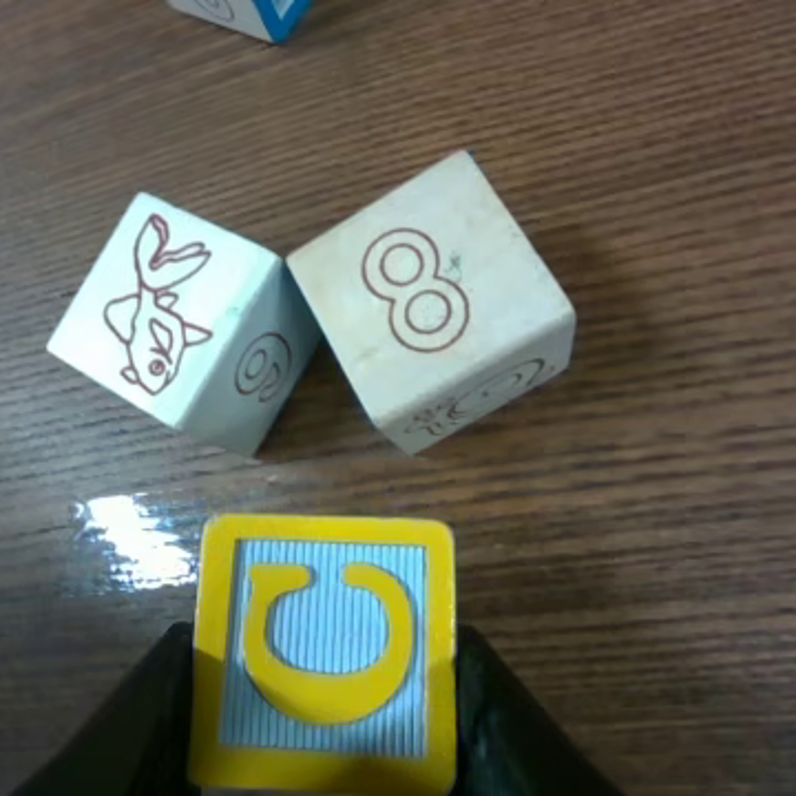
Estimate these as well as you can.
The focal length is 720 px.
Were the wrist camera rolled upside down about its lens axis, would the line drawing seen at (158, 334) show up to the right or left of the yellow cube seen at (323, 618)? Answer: right
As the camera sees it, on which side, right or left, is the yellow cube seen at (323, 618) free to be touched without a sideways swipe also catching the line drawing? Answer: right
